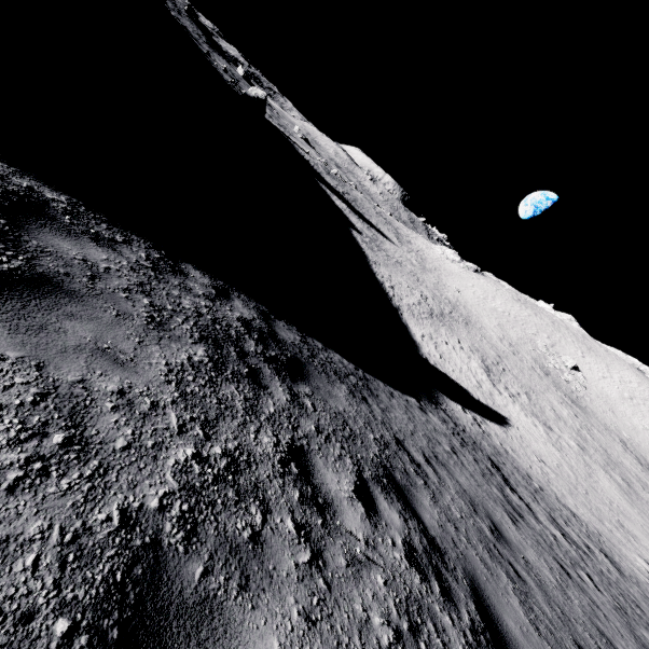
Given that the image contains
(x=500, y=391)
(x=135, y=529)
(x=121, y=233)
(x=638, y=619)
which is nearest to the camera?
(x=135, y=529)

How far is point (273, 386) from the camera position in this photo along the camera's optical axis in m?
4.78

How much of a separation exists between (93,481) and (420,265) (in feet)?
228

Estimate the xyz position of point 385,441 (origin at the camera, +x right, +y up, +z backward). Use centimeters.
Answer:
(118, -227, -661)

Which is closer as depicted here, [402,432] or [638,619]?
[402,432]

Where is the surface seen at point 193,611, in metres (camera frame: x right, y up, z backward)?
(-0.70, -1.54, -1.82)

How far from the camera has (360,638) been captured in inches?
96.1

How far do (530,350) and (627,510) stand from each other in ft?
115

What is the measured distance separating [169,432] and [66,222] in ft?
10.1

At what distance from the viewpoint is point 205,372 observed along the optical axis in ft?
12.4

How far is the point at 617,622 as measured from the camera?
25.7ft

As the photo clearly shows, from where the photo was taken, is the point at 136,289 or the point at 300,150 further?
the point at 300,150

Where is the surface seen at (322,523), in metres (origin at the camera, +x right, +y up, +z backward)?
(-0.01, -1.86, -3.17)

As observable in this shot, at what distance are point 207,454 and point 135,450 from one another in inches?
24.3

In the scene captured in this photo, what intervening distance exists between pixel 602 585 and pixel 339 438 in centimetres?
1097

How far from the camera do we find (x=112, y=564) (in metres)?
1.72

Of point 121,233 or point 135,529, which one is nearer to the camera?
point 135,529

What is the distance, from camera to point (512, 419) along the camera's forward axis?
92.9 feet

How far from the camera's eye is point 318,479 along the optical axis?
12.2 ft

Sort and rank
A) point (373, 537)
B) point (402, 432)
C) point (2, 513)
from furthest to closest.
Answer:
point (402, 432), point (373, 537), point (2, 513)

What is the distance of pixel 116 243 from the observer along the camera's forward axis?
466 cm

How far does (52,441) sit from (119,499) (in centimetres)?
51

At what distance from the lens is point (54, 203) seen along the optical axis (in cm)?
422
